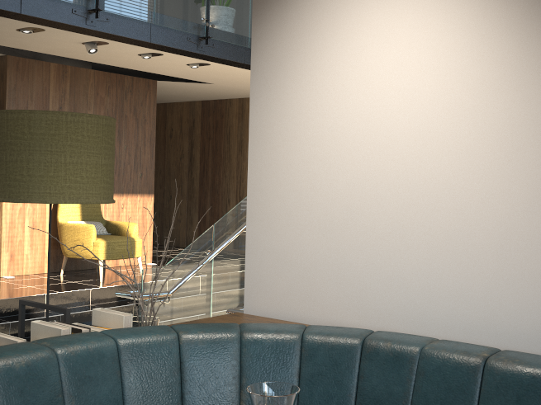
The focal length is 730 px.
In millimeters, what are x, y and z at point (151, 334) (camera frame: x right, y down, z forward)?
(-316, 352, 1983)

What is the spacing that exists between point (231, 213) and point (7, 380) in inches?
186

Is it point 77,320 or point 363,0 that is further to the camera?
point 77,320

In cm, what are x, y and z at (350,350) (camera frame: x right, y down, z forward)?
(22, 40, 198)

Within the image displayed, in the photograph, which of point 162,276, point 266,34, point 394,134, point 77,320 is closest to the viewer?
point 394,134

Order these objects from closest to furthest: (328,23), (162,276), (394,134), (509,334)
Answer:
(509,334) → (394,134) → (328,23) → (162,276)

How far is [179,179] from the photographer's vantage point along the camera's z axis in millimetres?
13657

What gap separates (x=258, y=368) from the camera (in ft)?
6.59

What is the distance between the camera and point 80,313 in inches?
310

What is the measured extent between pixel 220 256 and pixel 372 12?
14.1 feet

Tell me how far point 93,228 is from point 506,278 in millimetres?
7492

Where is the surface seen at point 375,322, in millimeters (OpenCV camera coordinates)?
(314, 358, 2185)

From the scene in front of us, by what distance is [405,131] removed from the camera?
2.12 metres

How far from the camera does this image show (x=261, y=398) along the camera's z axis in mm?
1317

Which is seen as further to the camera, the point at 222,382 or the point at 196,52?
the point at 196,52

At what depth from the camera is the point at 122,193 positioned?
10.4 meters

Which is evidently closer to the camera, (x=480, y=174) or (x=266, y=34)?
(x=480, y=174)

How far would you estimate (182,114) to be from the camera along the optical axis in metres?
13.6

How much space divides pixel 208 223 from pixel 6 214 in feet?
15.1

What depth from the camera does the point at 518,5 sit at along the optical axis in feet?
6.22

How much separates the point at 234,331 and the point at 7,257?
7.72 meters

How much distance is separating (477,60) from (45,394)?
1.39m

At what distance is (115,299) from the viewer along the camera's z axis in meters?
8.55
